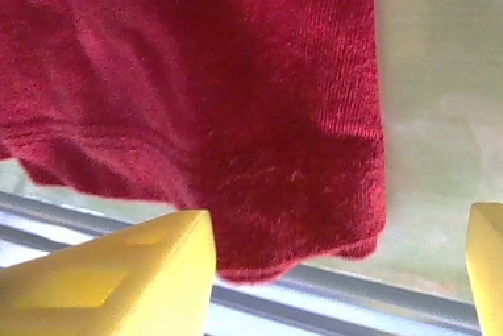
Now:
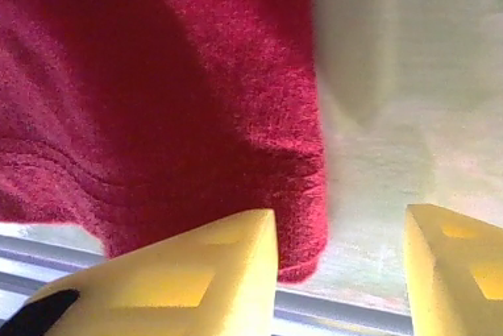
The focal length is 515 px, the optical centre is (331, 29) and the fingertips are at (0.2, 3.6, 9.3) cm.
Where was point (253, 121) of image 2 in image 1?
[324, 110]
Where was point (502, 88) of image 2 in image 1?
out of view
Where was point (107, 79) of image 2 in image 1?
[208, 71]
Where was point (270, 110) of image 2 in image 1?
[339, 99]
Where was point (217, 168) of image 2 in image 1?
[292, 150]
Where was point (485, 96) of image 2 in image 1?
out of view
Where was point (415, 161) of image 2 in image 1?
[463, 149]
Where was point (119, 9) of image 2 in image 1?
[220, 13]
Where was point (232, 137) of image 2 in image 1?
[306, 123]
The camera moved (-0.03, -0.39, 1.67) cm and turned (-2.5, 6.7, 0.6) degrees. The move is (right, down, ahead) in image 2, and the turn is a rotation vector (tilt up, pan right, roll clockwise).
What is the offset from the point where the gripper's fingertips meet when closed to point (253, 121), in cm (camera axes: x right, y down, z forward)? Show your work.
In image 1: (324, 110)
Lens distortion: small
Without the rotation = (324, 110) rotated by (2.5, -6.7, -0.6) degrees = (264, 88)
Shift in y = 88 - 121 = -33 px
Pixels from centre = 88 - 29 = 59 px
Depth = (focal length · move down - pixels from centre · move ahead) / shift = (515 · (-0.39) - 59 · 1.67) / (-33) = (-200.85 - 98.53) / (-33) = -299.38 / (-33) = 9.1 cm
Right of the camera = (x - centre x) · depth / focal length = (253 - 331) · 9.1 / 515 = -1.4 cm
Down from the camera = (y - centre y) · depth / focal length = (121 - 29) · 9.1 / 515 = 1.6 cm
Offset = (right, down, depth) - fingertips = (-1.4, 1.6, 9.1) - (0.2, 3.6, 9.3) = (-1.6, -2.0, -0.2) cm
If I closed now, would that point be between the fingertips? no
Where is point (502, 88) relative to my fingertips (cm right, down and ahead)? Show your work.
In image 1: out of view, so can't triangulate
Estimated depth ≈ 8.0 cm
Right of the camera = (x - centre x) · depth / focal length = (502 - 331) · 8.0 / 515 = 2.7 cm
Down from the camera = (y - centre y) · depth / focal length = (88 - 29) · 8.0 / 515 = 0.9 cm
Offset = (right, down, depth) - fingertips = (2.7, 0.9, 8.0) - (0.2, 3.6, 9.3) = (2.5, -2.7, -1.3) cm
If I closed now, would that point be between the fingertips? no
